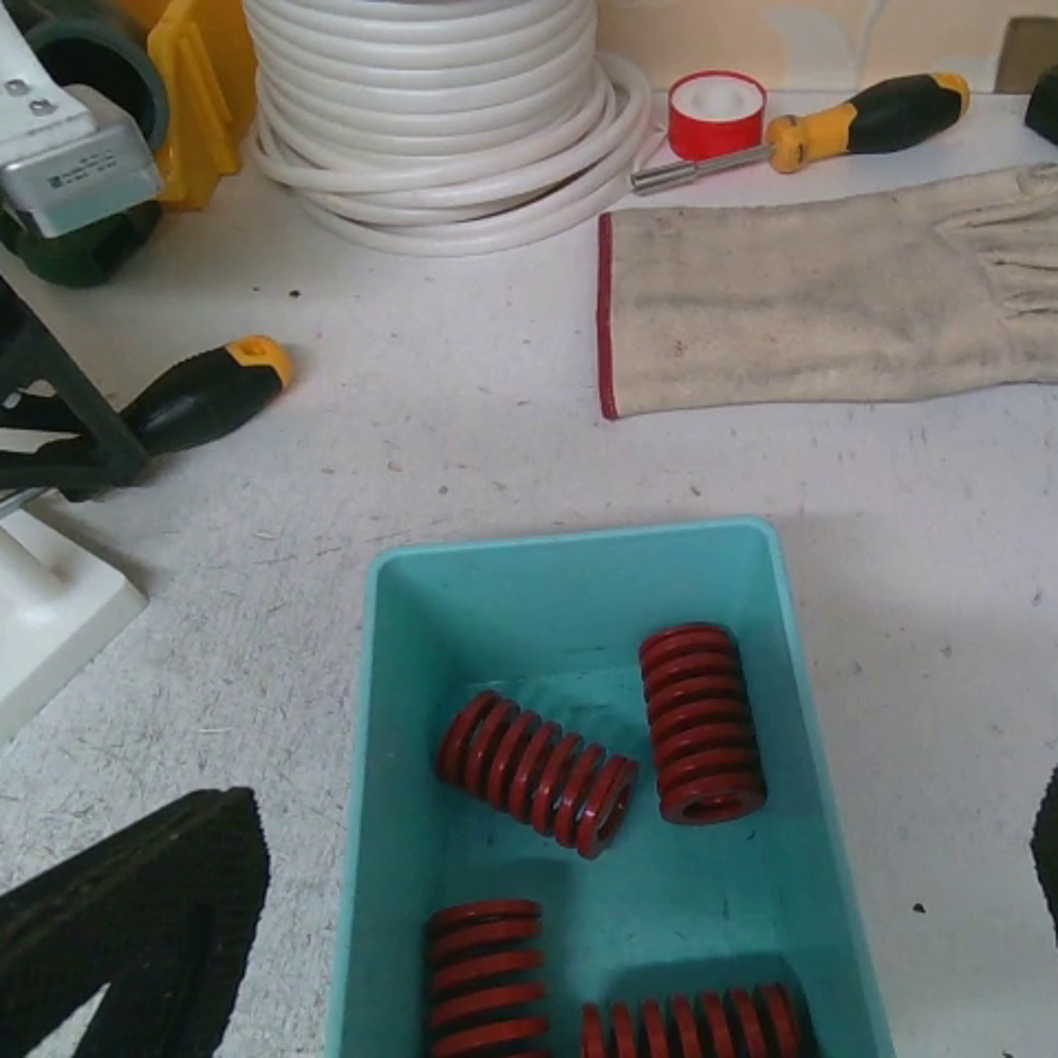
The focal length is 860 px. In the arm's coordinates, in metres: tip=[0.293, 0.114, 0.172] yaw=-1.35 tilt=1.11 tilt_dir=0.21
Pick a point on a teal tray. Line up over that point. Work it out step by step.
Teal tray: pixel (688, 909)
Going straight down, the gripper lands at: (640, 1003)
Error right in the image: about 0.014 m
Error up in the image: about 0.026 m
Image right, in the arm's axes = (cos(yaw), sin(yaw)) = (cos(-1.35), sin(-1.35)) = (0.219, -0.976)
Image up, in the arm's axes = (-sin(yaw), cos(yaw)) = (0.976, 0.219)
Move = error right * image right + error up * image up = 0.014 * (0.219, -0.976) + 0.026 * (0.976, 0.219) = (0.028, -0.008) m
Target = tip + move = (0.293, 0.114) + (0.028, -0.008) = (0.321, 0.106) m
Distance to move = sqrt(0.028^2 + (-0.008)^2) = 0.029 m
Lined up to begin with (within 0.02 m)? 0.029 >= 0.02, so no
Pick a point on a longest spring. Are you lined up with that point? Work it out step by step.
Longest spring: pixel (737, 1023)
Going straight down, the gripper lands at: (640, 1003)
Error right in the image: about 0.024 m
Error up in the image: about -0.003 m
Image right, in the arm's axes = (cos(yaw), sin(yaw)) = (cos(-1.35), sin(-1.35)) = (0.219, -0.976)
Image up, in the arm's axes = (-sin(yaw), cos(yaw)) = (0.976, 0.219)
Move = error right * image right + error up * image up = 0.024 * (0.219, -0.976) + (-0.003) * (0.976, 0.219) = (0.002, -0.024) m
Target = tip + move = (0.293, 0.114) + (0.002, -0.024) = (0.295, 0.090) m
Distance to move = sqrt(0.002^2 + (-0.024)^2) = 0.024 m
Lined up (within 0.02 m)? 0.024 >= 0.02, so no
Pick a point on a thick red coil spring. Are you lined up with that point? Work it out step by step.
Thick red coil spring: pixel (516, 761)
Going straight down, the gripper lands at: (640, 1003)
Error right in the image: about -0.034 m
Error up in the image: about 0.059 m
Image right, in the arm's axes = (cos(yaw), sin(yaw)) = (cos(-1.35), sin(-1.35)) = (0.219, -0.976)
Image up, in the arm's axes = (-sin(yaw), cos(yaw)) = (0.976, 0.219)
Move = error right * image right + error up * image up = -0.034 * (0.219, -0.976) + 0.059 * (0.976, 0.219) = (0.050, 0.046) m
Target = tip + move = (0.293, 0.114) + (0.050, 0.046) = (0.343, 0.160) m
Distance to move = sqrt(0.050^2 + 0.046^2) = 0.068 m
Lined up (within 0.02 m)? 0.068 >= 0.02, so no
